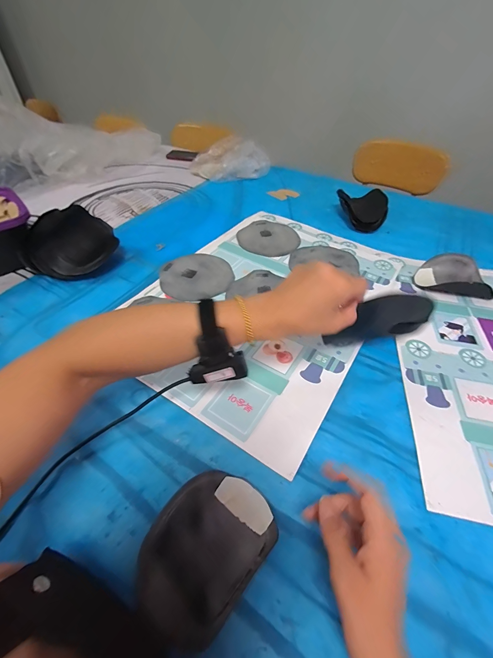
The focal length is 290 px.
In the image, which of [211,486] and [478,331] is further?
[478,331]

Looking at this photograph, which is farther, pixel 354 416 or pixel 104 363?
pixel 354 416

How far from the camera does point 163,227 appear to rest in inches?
30.14

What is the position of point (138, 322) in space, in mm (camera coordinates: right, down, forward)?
(-111, -7, 303)

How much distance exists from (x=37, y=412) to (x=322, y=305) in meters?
0.29

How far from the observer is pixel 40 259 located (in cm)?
55.8

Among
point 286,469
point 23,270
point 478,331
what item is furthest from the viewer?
point 23,270

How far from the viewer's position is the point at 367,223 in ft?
2.53

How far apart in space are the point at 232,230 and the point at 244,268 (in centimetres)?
16.7

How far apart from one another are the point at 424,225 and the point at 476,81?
937 mm

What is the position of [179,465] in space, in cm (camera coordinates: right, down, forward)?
(-8.1, 16.6, 35.9)

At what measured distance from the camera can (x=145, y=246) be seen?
2.272 feet

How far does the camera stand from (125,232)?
73.4cm

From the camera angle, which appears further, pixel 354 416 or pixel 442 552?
pixel 354 416

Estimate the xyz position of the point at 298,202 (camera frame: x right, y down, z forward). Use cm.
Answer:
(16.0, -39.0, 91.1)

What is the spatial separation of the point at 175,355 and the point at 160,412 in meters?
0.14

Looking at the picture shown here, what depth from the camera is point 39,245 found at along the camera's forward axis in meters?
0.56

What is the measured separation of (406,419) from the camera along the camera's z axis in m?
0.40

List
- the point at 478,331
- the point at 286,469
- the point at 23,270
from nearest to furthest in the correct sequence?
the point at 286,469
the point at 478,331
the point at 23,270

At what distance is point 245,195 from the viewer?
921mm

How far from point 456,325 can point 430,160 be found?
1.00m

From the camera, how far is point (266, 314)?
31.6 centimetres

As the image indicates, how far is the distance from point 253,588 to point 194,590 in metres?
0.06
